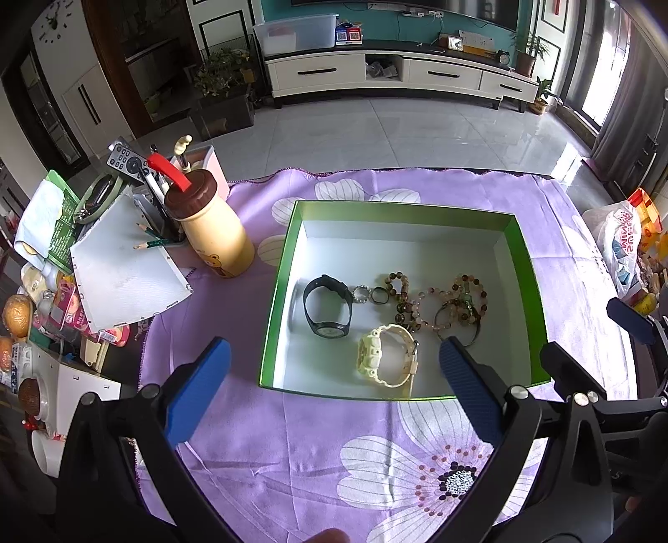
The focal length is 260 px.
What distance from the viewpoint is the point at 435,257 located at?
32.1 cm

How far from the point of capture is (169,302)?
27.1 cm

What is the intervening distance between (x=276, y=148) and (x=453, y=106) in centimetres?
127.9

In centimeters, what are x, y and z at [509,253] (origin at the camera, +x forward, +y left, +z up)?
(27.6, -22.7, 1.5)

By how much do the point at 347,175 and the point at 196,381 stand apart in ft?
1.298

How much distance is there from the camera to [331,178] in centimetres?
41.3

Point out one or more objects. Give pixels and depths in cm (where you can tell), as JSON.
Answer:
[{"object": "green box", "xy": [274, 292]}, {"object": "plastic bag", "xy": [622, 246]}, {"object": "cream watch", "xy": [386, 355]}, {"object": "purple flowered cloth", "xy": [292, 451], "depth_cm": 21.6}, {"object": "black watch", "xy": [328, 307], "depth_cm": 29.8}]

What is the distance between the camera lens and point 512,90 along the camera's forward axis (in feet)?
4.120

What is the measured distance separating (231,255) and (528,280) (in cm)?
35.5

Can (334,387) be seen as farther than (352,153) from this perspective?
No

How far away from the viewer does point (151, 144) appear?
1555 mm

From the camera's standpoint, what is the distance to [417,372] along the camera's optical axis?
251mm

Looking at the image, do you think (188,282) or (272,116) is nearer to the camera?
(188,282)

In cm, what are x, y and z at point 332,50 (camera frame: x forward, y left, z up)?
(113.9, 1.1, 127.9)

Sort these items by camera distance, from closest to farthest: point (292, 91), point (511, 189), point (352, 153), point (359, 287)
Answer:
point (359, 287), point (511, 189), point (352, 153), point (292, 91)

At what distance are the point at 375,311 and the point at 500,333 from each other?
0.163 m

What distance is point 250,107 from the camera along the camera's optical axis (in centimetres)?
132.3

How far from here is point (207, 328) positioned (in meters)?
0.293
